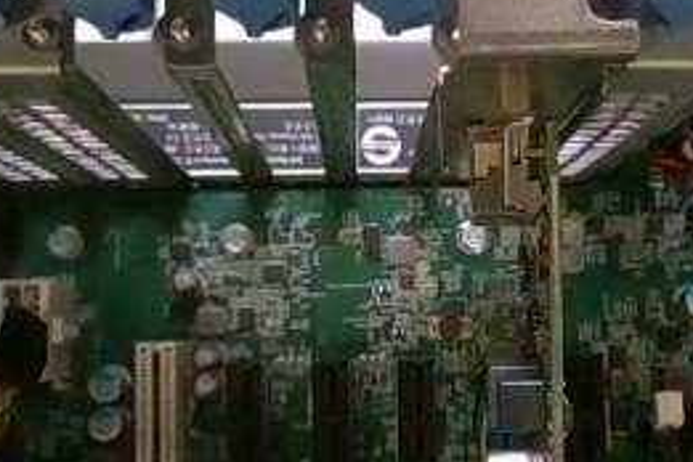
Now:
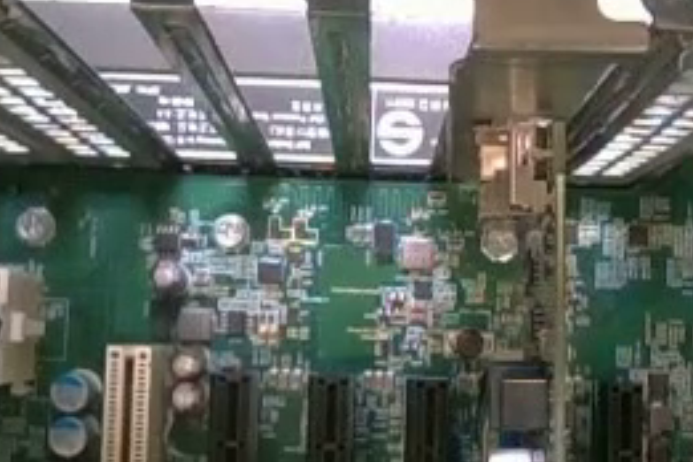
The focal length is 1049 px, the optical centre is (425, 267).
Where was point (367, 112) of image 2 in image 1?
[352, 132]
